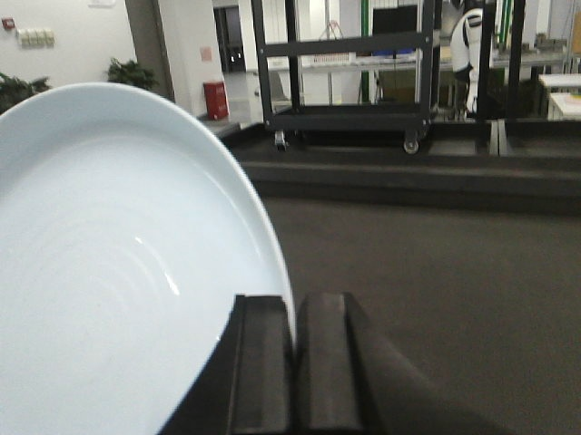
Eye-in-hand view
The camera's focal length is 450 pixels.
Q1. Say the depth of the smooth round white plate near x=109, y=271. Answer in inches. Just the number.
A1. 6.7

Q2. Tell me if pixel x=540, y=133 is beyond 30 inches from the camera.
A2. Yes.

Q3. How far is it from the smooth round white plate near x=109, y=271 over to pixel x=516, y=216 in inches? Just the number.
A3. 36.5

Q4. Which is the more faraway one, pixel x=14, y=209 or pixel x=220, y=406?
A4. pixel x=14, y=209

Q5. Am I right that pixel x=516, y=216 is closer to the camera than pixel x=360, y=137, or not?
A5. Yes.

